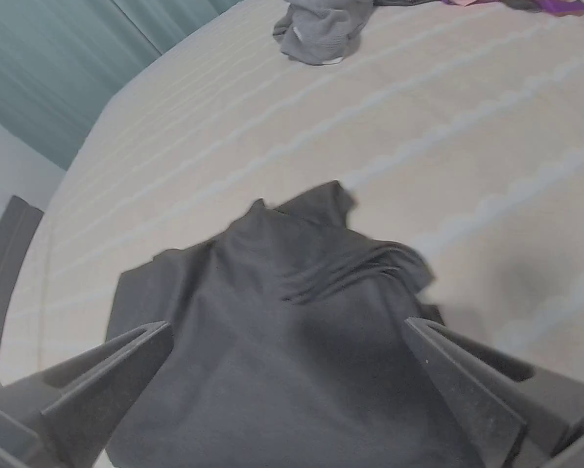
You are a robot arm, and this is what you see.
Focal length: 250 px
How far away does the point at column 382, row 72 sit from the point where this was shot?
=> About 23.9 centimetres from the camera.
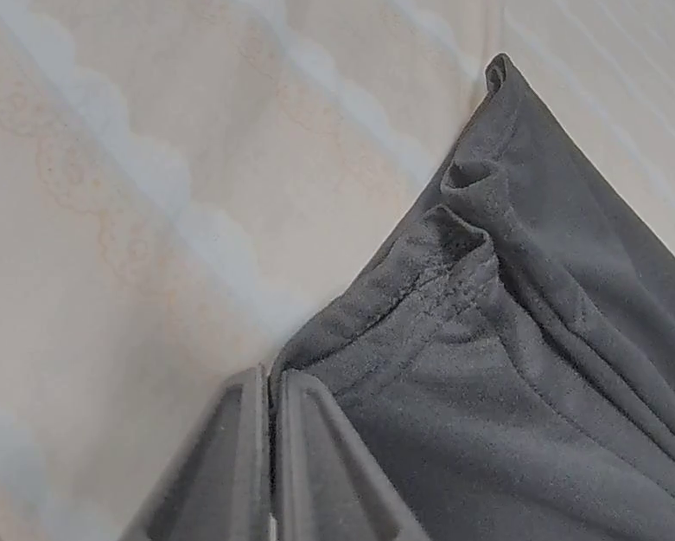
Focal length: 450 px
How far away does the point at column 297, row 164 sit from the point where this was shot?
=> About 13.7 centimetres from the camera.
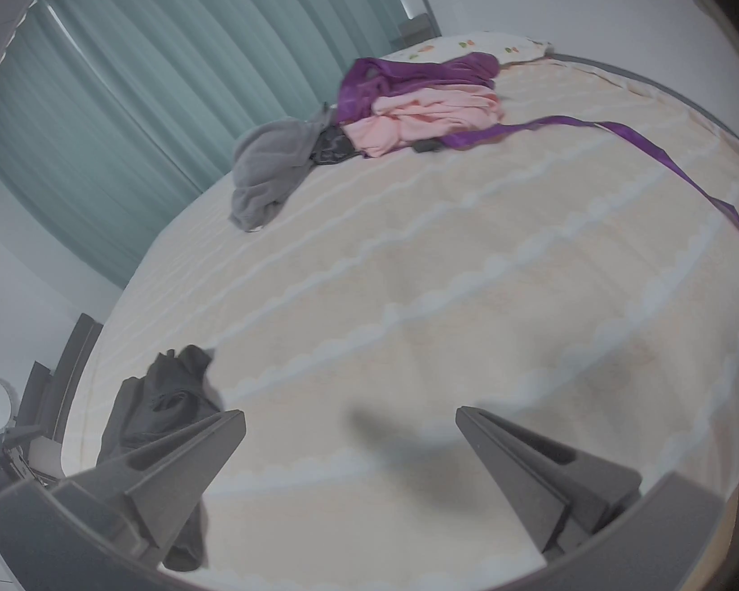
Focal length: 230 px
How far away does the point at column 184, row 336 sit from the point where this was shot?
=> About 26.2 centimetres from the camera.
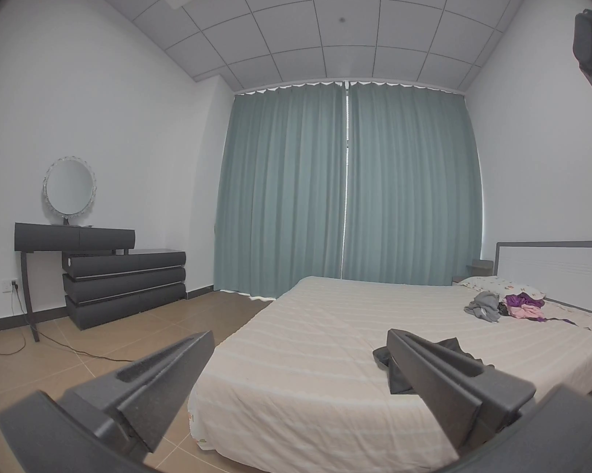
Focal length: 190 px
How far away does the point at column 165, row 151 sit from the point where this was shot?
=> About 189.3 centimetres from the camera.
